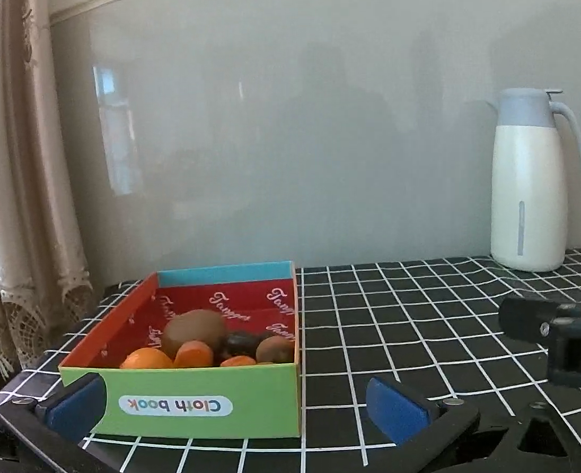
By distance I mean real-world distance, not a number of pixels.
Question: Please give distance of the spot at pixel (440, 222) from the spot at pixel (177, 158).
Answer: Between the spot at pixel (440, 222) and the spot at pixel (177, 158), the distance is 43.4 cm.

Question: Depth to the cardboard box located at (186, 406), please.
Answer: In camera coordinates, the cardboard box located at (186, 406) has a depth of 22.2 cm.

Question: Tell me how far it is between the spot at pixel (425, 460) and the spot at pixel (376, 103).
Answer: The direct distance between the spot at pixel (425, 460) and the spot at pixel (376, 103) works out to 58.6 cm.

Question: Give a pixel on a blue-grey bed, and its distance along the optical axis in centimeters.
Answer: This image doesn't seem to have a blue-grey bed in it.

